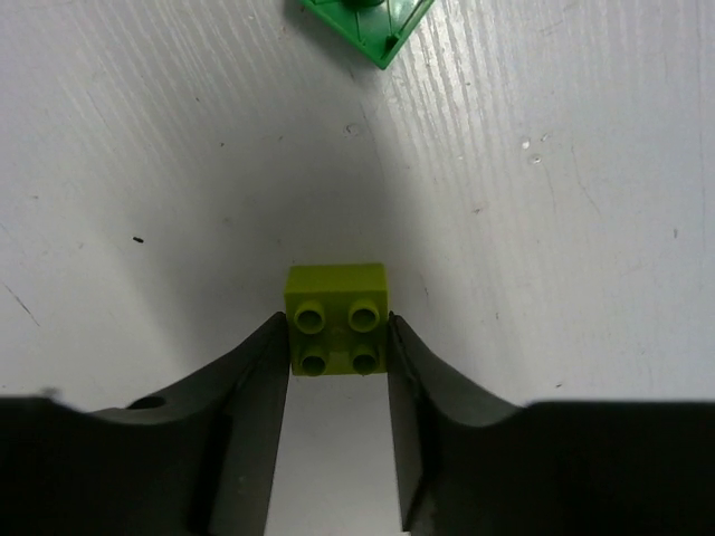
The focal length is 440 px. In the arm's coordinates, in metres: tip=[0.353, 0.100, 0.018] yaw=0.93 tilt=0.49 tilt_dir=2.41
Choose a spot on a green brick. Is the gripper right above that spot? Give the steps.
Green brick: pixel (336, 304)
Going straight down, the gripper lands at: (339, 323)
Offset right in the image ≈ -0.001 m
Offset up in the image ≈ 0.013 m
Image right, in the arm's axes = (cos(yaw), sin(yaw)) = (cos(0.93), sin(0.93)) = (0.598, 0.802)
Image up, in the arm's axes = (-sin(yaw), cos(yaw)) = (-0.802, 0.598)
Move = offset right × image right + offset up × image up = -0.001 × (0.598, 0.802) + 0.013 × (-0.802, 0.598) = (-0.011, 0.007) m
Target = tip + move = (0.353, 0.100) + (-0.011, 0.007) = (0.342, 0.107) m
Length of the move = √((-0.011)² + 0.007²) = 0.013 m
Lined up (within 0.02 m)? 0.013 < 0.02, so yes
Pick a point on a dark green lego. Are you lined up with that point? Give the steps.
Dark green lego: pixel (378, 27)
Going straight down, the gripper lands at: (339, 323)
Offset right in the image ≈ 0.009 m
Offset up in the image ≈ 0.088 m
Image right, in the arm's axes = (cos(yaw), sin(yaw)) = (cos(0.93), sin(0.93)) = (0.598, 0.802)
Image up, in the arm's axes = (-sin(yaw), cos(yaw)) = (-0.802, 0.598)
Move = offset right × image right + offset up × image up = 0.009 × (0.598, 0.802) + 0.088 × (-0.802, 0.598) = (-0.065, 0.060) m
Target = tip + move = (0.353, 0.100) + (-0.065, 0.060) = (0.288, 0.160) m
Length of the move = √((-0.065)² + 0.060²) = 0.088 m
Lined up (within 0.02 m)? 0.088 ≥ 0.02, so no
